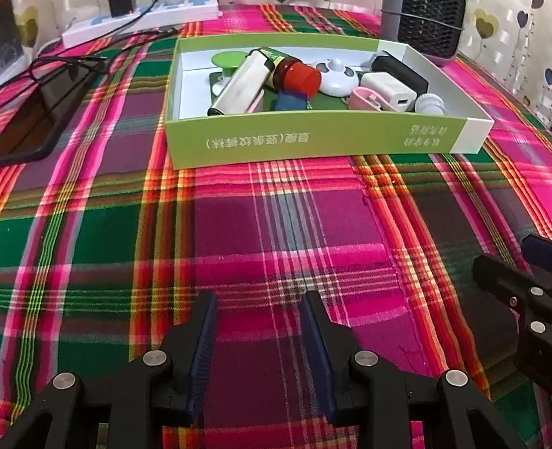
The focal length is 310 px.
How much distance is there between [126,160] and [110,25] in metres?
0.340

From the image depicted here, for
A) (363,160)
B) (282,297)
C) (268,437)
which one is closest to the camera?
(268,437)

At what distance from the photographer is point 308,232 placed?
15.4cm

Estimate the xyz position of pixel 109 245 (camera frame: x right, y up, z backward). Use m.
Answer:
(-0.085, -0.011, -0.139)

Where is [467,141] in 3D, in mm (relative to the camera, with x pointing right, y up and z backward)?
(150, 63, -199)

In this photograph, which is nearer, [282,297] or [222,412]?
[222,412]

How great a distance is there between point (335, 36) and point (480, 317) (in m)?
0.267

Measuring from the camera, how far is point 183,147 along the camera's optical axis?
0.160 meters

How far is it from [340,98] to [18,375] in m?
0.286

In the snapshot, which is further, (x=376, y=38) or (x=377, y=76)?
(x=376, y=38)

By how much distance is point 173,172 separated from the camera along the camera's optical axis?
0.566 feet

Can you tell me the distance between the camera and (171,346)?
81mm

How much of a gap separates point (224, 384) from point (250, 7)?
1.826 feet

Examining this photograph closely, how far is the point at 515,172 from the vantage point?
0.207 meters

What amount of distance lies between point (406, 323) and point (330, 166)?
0.103m

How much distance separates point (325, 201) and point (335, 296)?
5.6 centimetres

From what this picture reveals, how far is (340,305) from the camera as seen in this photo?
0.131 metres

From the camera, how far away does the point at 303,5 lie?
1.544ft

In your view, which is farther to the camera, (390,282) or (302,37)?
(302,37)

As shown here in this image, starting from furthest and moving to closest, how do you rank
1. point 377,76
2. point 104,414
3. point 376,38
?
point 376,38 → point 377,76 → point 104,414

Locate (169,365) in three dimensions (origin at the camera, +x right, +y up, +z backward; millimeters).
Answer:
(-28, -38, -71)

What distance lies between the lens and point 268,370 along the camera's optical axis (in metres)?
0.111

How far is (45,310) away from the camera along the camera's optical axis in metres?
0.114
